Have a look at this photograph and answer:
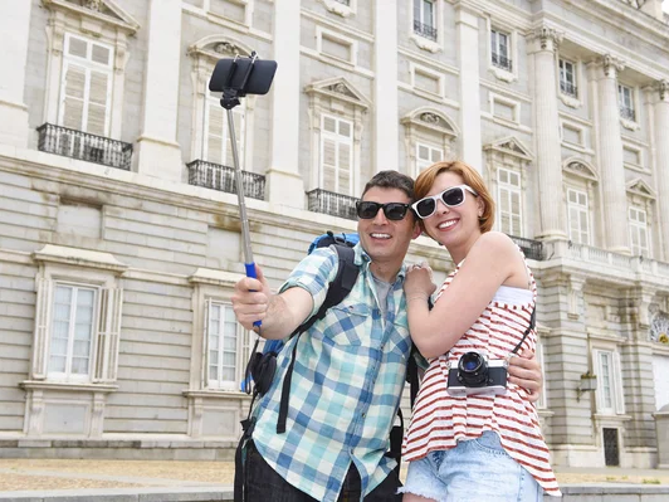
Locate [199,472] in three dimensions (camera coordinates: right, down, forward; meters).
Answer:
(-2.03, 3.33, 12.27)

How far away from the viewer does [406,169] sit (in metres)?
23.9

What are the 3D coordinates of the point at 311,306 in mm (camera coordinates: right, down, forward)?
(-84, 200, 2937)

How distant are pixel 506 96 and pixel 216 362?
14.8 m

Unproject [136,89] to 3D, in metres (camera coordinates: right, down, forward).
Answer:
(-4.58, -3.72, 18.86)

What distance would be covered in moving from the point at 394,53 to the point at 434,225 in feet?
72.0

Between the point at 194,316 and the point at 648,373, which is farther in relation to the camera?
the point at 648,373

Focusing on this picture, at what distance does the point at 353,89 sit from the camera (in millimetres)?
22901

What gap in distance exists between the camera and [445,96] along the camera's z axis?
25.7 meters

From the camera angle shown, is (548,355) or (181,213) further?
(548,355)

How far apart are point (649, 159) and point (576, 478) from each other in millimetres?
21621

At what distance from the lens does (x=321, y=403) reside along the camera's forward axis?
9.85 feet

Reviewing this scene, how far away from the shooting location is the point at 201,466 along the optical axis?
14.8 m

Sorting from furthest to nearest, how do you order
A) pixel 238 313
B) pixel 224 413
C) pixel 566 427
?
pixel 566 427 → pixel 224 413 → pixel 238 313

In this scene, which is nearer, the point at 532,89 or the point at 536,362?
the point at 536,362

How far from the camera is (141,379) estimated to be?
17.2 metres

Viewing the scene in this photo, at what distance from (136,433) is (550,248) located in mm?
15326

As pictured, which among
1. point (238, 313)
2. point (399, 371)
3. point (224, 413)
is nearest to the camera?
point (238, 313)

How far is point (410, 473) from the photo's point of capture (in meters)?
2.87

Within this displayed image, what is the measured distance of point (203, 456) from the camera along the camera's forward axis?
17270 mm

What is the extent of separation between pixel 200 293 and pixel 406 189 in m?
15.5

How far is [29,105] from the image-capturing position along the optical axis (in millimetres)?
17096

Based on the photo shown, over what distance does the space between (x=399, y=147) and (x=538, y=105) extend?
710 centimetres
